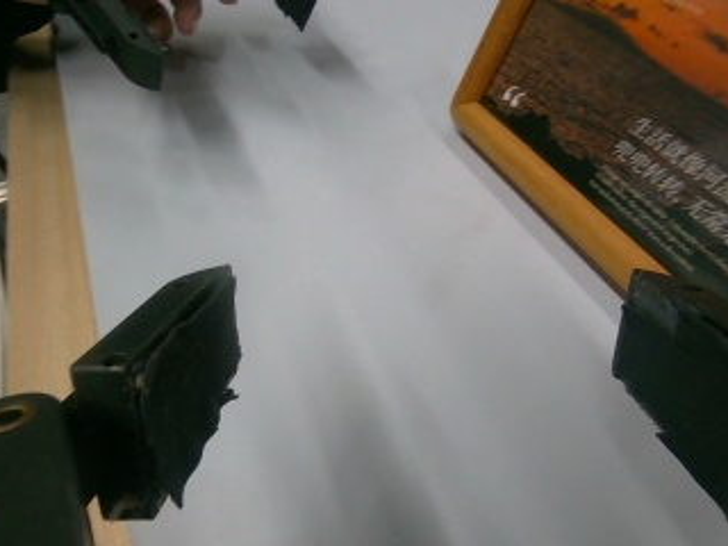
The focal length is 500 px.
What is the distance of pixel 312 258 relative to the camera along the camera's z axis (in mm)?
200

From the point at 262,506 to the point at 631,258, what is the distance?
14.2 cm

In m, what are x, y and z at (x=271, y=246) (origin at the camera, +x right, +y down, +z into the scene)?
(-0.038, -0.011, 0.205)

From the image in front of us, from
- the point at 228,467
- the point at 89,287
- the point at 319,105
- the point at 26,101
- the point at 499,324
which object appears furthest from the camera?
the point at 26,101

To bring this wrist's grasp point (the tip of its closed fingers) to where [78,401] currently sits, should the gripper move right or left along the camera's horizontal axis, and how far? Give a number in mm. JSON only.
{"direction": "left", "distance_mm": 49}

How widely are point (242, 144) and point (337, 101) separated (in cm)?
5.7

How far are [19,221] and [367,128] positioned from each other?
6.73 inches

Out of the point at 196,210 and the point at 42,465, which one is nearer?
the point at 42,465

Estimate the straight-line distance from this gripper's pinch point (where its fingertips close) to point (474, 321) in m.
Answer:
0.071

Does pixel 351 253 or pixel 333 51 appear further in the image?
pixel 333 51

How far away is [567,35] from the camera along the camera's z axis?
18.4 centimetres

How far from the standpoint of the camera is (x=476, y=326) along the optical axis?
6.89 inches

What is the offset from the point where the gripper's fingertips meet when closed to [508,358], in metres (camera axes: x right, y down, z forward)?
(0.037, 0.023, 0.055)

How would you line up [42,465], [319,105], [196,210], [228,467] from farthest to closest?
[319,105], [196,210], [228,467], [42,465]

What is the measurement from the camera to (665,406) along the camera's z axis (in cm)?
8.3

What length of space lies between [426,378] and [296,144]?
0.139 metres

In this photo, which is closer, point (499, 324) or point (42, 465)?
point (42, 465)

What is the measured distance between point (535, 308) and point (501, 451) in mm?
55

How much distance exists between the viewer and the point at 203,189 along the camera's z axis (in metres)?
0.230

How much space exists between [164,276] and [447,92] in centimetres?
17.1

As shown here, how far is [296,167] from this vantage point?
0.771ft

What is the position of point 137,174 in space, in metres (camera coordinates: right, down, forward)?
(-0.109, -0.048, 0.241)

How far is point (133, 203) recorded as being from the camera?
0.747ft

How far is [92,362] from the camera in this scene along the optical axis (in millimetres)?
64

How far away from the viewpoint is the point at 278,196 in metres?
0.223

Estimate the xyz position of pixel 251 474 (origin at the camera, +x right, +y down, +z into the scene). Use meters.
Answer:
(-0.034, 0.061, 0.150)

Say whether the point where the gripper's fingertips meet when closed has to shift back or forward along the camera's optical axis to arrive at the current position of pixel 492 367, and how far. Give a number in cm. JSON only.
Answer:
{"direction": "forward", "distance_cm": 5.3}
